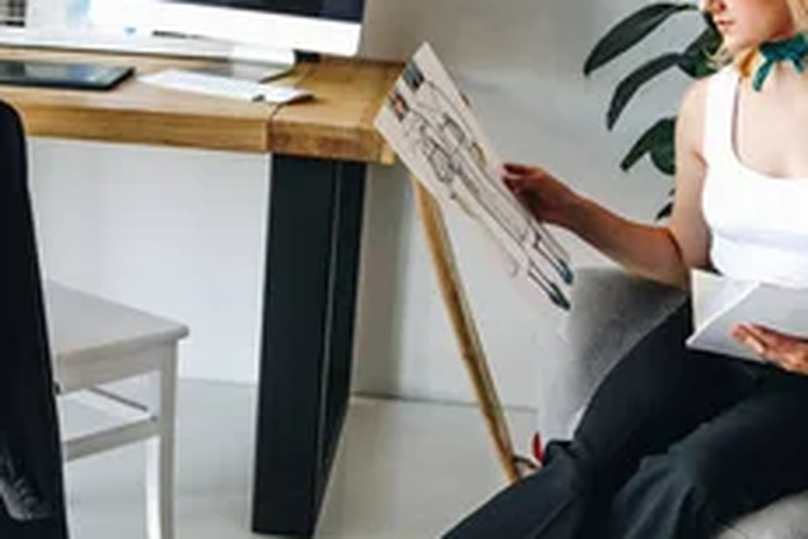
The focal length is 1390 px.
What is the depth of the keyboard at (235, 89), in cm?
242.2
